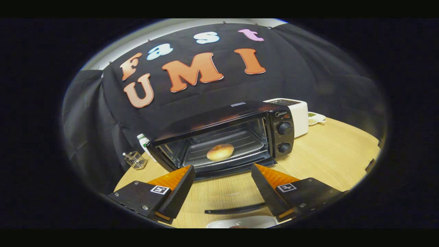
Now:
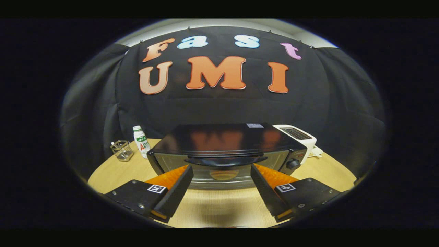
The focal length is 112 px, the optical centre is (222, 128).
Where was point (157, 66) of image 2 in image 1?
[138, 80]
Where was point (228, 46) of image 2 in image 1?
[192, 46]
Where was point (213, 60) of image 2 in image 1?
[184, 62]
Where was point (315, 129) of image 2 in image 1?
[309, 98]
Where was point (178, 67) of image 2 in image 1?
[156, 76]
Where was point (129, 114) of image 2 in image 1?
[133, 130]
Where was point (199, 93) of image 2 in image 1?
[185, 93]
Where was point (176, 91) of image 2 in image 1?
[164, 97]
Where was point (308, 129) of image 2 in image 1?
[301, 98]
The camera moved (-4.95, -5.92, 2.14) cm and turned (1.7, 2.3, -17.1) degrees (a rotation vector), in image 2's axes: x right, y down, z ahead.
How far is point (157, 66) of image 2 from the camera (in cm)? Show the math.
Match in image 1: (138, 80)
Lens distortion: too large to triangulate
Depth ≈ 58.9 cm
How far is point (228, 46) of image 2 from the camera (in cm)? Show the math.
Match in image 1: (192, 46)
Lens distortion: too large to triangulate
Depth ≈ 54.8 cm
